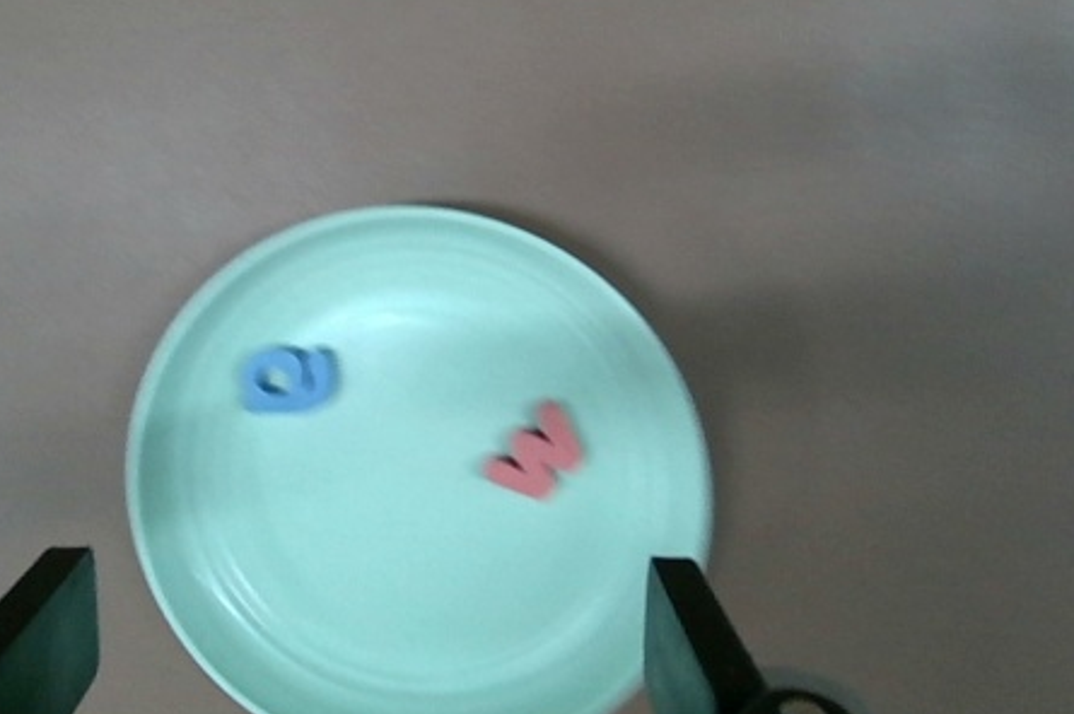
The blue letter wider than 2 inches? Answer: no
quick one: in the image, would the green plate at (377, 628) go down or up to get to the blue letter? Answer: up
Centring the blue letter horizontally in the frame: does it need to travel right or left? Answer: right
